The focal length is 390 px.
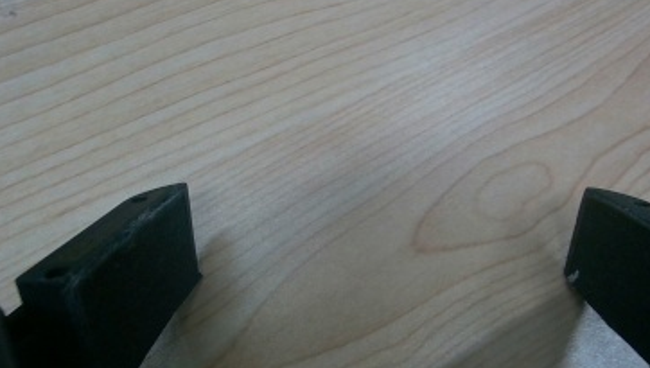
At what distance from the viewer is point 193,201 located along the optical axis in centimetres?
10.9

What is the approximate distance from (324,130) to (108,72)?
2.90 inches

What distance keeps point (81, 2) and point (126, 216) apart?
11.3cm

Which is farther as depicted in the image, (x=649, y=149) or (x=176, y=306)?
(x=649, y=149)

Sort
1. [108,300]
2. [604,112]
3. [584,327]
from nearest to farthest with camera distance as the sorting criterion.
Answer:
[108,300] → [584,327] → [604,112]

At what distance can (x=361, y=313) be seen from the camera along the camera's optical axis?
0.09 m

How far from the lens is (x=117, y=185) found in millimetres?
112

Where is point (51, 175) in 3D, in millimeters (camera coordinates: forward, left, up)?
(114, 78, 3)

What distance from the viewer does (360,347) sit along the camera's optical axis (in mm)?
91

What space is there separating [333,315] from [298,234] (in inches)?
0.88

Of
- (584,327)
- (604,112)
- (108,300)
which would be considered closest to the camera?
(108,300)

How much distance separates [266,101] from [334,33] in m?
0.04

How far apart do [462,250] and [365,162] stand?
0.117ft

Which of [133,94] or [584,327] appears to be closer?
[584,327]

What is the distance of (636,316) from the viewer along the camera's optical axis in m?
0.07

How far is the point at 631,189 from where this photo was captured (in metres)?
0.10

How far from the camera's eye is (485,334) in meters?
0.09

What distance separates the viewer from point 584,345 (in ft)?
0.29

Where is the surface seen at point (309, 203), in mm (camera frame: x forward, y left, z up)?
(107, 4, -5)

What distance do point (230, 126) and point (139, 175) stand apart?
29mm

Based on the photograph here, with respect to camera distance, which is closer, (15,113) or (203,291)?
(203,291)

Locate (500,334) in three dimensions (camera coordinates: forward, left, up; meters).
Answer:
(0.090, -0.042, -0.036)

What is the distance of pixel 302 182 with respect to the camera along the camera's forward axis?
0.360ft
